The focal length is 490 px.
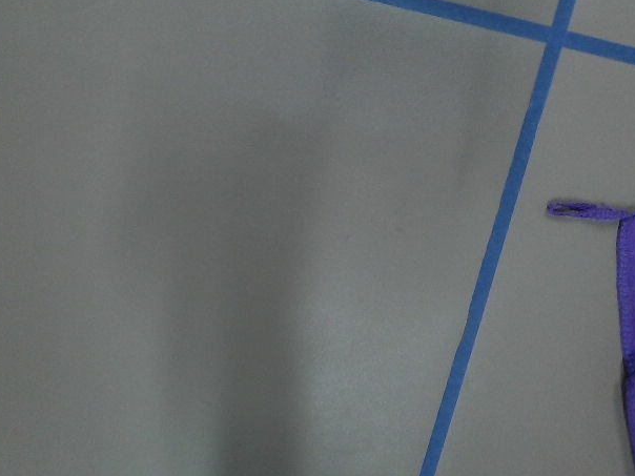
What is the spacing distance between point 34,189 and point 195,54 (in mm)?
139

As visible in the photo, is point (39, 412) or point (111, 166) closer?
point (111, 166)

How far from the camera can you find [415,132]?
1.004 feet

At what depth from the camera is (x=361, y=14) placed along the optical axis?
299 mm

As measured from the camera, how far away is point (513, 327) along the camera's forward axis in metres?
0.318

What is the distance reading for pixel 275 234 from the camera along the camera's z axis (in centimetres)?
31.8

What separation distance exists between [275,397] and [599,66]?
0.296 metres

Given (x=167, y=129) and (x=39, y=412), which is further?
(x=39, y=412)

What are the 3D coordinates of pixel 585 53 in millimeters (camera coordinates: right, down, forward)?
(164, -113, 295)

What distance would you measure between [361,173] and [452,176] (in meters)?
0.058

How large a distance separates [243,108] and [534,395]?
0.269 metres

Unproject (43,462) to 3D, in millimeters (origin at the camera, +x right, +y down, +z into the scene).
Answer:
(-194, 160, 345)

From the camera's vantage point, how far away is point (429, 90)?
0.303 metres

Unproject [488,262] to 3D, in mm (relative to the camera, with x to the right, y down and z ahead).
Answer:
(111, 16, 314)

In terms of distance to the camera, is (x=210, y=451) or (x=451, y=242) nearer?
(x=451, y=242)

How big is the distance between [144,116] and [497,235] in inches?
9.42

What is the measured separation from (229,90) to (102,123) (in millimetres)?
85

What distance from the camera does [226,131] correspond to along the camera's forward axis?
31.2cm

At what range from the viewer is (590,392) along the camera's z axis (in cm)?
32.0

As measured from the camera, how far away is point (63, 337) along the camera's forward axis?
13.12 inches

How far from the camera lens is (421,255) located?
31.5 cm
